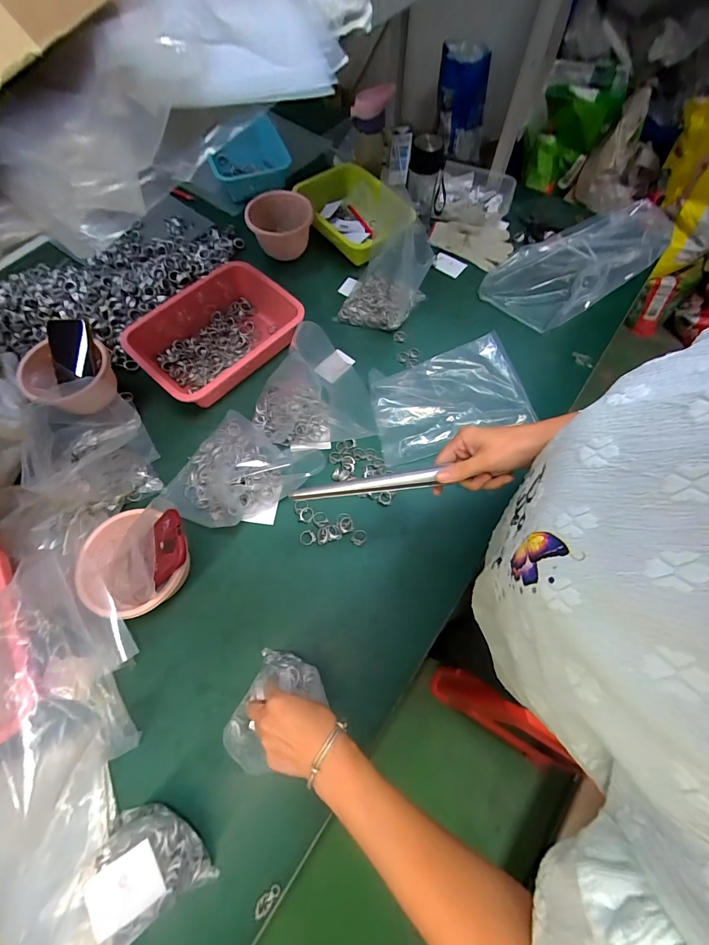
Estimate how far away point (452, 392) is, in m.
0.675
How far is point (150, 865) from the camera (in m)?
0.390
